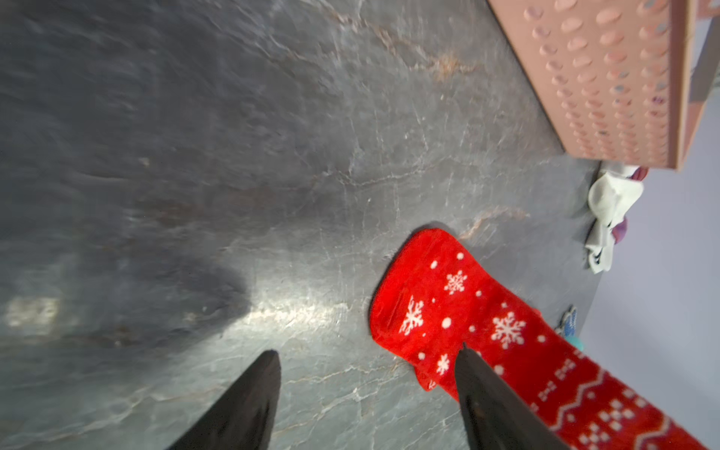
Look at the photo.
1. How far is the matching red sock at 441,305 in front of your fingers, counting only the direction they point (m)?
0.070 metres.
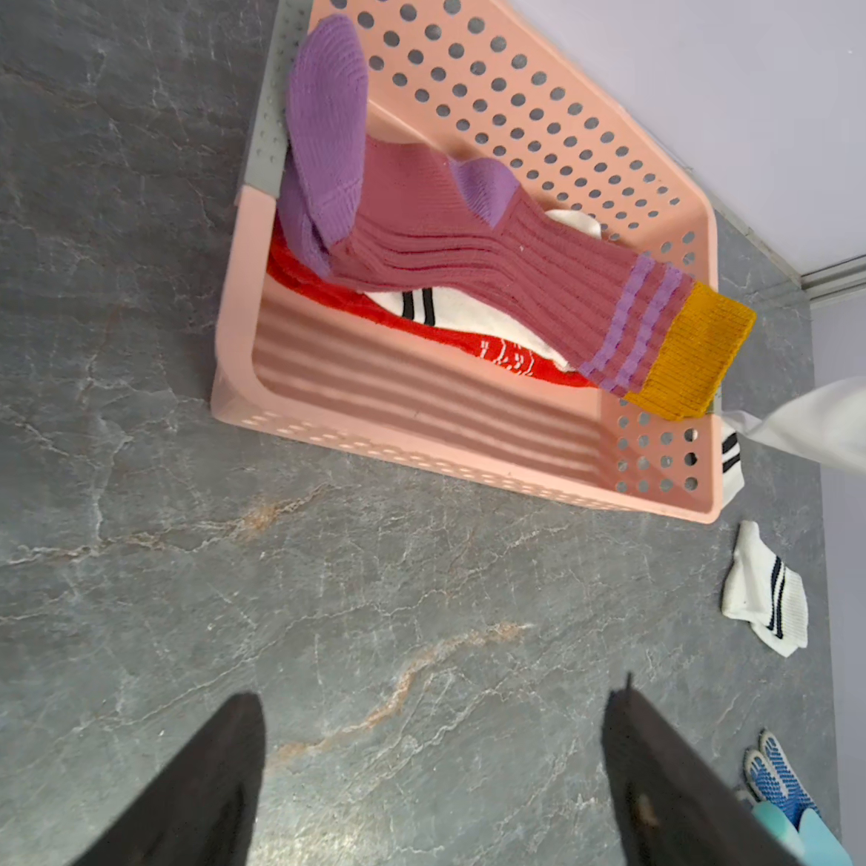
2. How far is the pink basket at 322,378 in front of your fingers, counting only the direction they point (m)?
0.175 metres.
